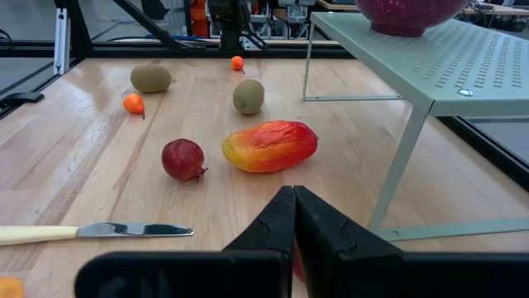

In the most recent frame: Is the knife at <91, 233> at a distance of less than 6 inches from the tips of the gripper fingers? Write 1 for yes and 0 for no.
0
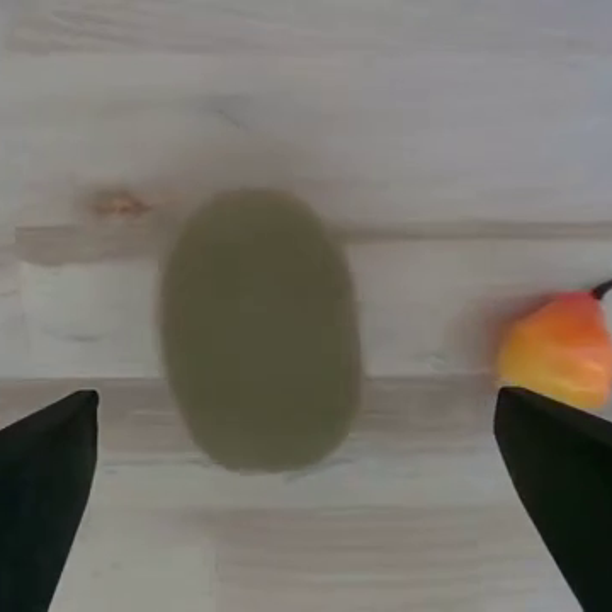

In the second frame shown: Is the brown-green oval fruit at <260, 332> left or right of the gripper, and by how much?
left by 0.2 inches
